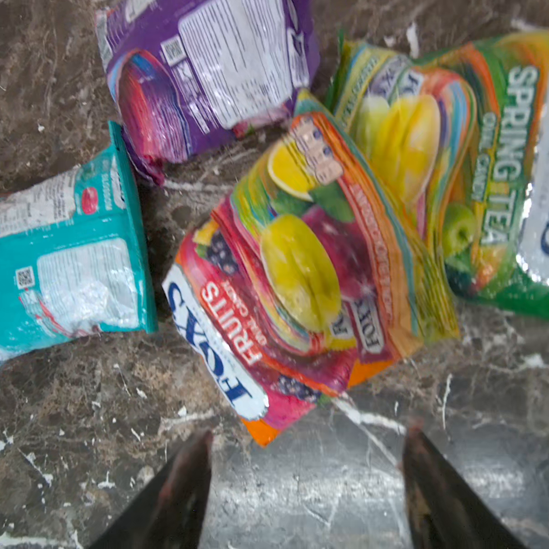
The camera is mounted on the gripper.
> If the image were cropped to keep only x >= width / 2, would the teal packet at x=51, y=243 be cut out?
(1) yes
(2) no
1
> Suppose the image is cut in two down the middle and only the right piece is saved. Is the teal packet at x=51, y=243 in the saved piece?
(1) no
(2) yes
1
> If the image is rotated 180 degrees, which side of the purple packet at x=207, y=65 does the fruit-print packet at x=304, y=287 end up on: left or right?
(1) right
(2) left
2
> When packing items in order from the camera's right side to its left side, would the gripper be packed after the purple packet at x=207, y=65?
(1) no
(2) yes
1
